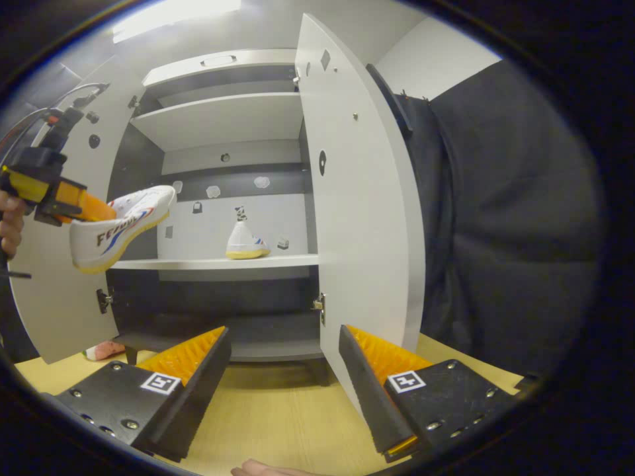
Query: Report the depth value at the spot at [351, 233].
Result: Roughly 20.9 cm.
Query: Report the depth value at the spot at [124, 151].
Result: Roughly 33.1 cm.
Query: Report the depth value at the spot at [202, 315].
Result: Roughly 50.0 cm.
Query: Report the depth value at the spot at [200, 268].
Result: Roughly 31.9 cm.
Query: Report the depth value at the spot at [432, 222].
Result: Roughly 88.8 cm.
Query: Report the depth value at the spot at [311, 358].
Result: Roughly 32.5 cm.
